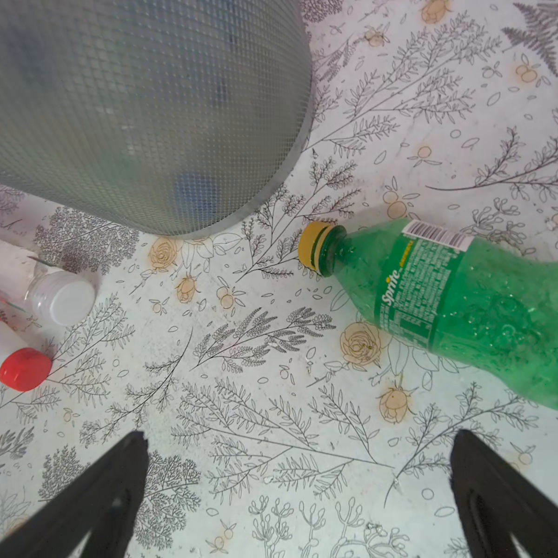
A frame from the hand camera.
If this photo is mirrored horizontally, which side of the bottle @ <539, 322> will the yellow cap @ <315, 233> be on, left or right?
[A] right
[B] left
A
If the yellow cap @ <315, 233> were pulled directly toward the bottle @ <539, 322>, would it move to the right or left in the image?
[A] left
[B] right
B
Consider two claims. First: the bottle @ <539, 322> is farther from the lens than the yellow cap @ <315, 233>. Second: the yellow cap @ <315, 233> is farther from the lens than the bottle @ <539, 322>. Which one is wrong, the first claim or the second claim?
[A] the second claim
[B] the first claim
B
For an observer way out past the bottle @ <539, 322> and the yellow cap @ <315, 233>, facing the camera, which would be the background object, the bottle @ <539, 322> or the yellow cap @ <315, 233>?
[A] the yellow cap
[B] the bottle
B
